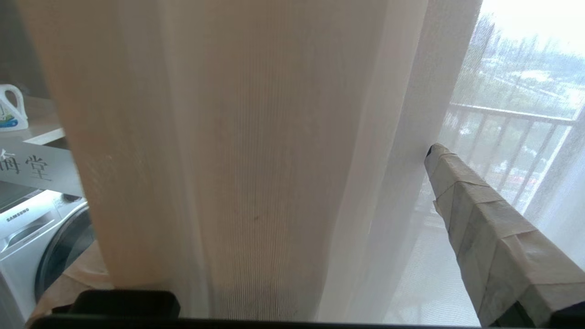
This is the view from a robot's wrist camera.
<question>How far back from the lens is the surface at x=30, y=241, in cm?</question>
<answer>100.4 cm</answer>
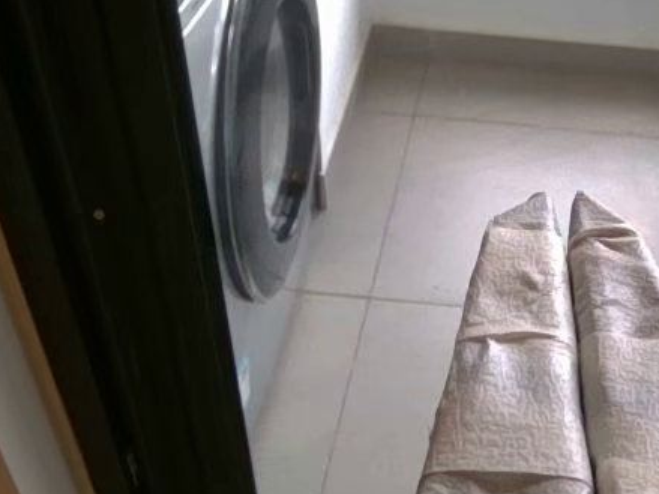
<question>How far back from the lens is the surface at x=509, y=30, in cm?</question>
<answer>225.7 cm</answer>
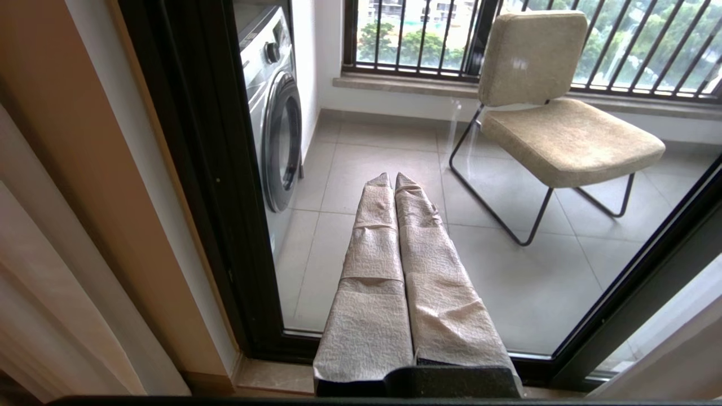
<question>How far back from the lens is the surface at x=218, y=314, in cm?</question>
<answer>94.8 cm</answer>
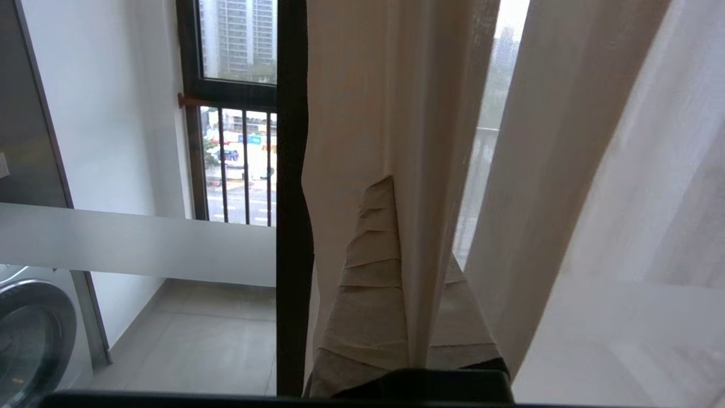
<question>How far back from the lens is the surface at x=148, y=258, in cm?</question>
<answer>36.0 cm</answer>
